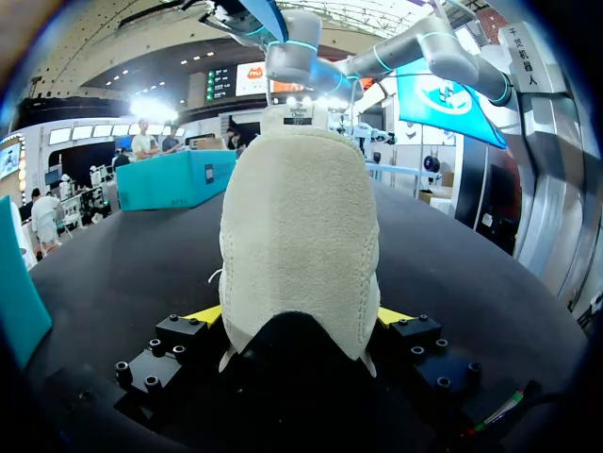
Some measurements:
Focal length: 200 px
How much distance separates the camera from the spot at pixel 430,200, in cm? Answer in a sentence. The camera is separated from the spot at pixel 430,200 by 167.8cm.
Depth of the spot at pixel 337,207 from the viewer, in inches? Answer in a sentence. From the viewpoint of this photo, the spot at pixel 337,207 is 2.4in away.
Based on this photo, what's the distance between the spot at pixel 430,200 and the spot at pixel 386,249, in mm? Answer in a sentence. Between the spot at pixel 430,200 and the spot at pixel 386,249, the distance is 1891mm.
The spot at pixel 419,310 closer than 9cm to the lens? No.
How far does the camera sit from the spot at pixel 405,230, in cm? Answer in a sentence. The spot at pixel 405,230 appears at a camera distance of 31.1cm.
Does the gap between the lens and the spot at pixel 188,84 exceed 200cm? Yes.
